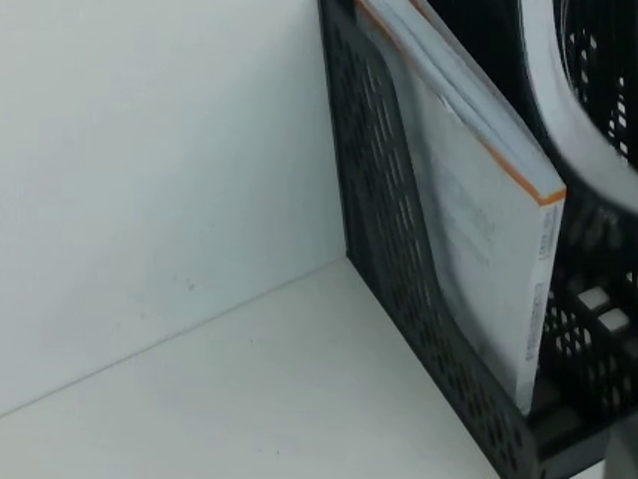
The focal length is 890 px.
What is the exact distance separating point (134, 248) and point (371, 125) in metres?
0.198

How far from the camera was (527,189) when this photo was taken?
0.432 m

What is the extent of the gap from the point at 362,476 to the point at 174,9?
338 mm

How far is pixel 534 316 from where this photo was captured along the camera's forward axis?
0.502 m

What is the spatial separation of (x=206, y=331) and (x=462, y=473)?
0.760ft

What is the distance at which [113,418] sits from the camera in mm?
678

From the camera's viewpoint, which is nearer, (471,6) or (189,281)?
(471,6)

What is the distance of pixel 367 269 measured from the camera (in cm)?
71.6

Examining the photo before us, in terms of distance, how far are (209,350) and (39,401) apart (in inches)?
5.34

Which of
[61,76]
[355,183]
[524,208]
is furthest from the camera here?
[355,183]

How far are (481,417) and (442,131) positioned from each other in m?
0.212

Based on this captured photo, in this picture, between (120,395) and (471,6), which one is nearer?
(471,6)

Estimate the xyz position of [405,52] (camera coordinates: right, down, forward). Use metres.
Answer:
(0.048, -0.103, 0.498)

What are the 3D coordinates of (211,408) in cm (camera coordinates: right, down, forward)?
(-8.1, 12.8, 67.5)

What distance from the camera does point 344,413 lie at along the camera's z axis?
661 mm

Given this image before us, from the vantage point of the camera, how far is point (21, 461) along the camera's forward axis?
2.172ft

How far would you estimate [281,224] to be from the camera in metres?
0.691

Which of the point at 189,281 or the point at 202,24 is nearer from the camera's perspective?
the point at 202,24

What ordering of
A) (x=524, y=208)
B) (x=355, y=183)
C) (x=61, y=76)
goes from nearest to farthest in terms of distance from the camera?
(x=524, y=208) < (x=61, y=76) < (x=355, y=183)

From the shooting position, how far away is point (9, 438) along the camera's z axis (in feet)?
2.216

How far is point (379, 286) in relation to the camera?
2.309ft

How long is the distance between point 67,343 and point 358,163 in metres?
0.256

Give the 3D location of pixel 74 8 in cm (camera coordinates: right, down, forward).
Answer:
(-13.2, -12.6, 49.2)
